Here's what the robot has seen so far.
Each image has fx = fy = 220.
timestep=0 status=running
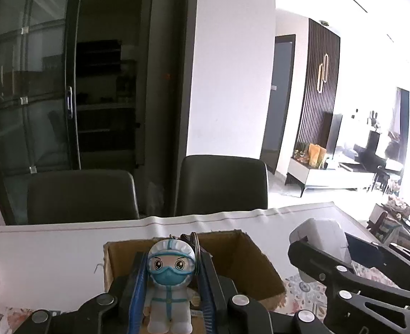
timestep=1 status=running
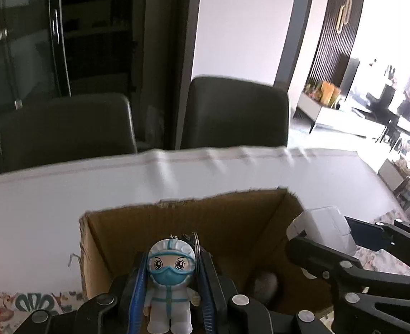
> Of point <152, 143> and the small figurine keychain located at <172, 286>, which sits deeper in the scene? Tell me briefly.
Point <152, 143> is deeper.
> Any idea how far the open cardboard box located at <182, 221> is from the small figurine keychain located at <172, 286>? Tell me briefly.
About 0.130 metres.
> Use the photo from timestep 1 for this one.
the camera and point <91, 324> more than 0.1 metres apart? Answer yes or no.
No.
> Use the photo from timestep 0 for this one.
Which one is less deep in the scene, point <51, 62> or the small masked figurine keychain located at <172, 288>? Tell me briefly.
The small masked figurine keychain located at <172, 288>, by the look of it.
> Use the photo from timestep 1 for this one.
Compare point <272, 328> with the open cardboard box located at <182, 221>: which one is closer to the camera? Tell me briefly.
Point <272, 328> is closer.
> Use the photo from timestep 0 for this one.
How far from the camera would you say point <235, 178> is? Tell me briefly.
0.883 metres or so.
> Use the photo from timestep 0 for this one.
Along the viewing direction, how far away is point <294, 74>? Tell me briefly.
I'd estimate 2.647 metres.
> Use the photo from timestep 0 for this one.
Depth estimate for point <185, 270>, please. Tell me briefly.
Roughly 0.096 metres.
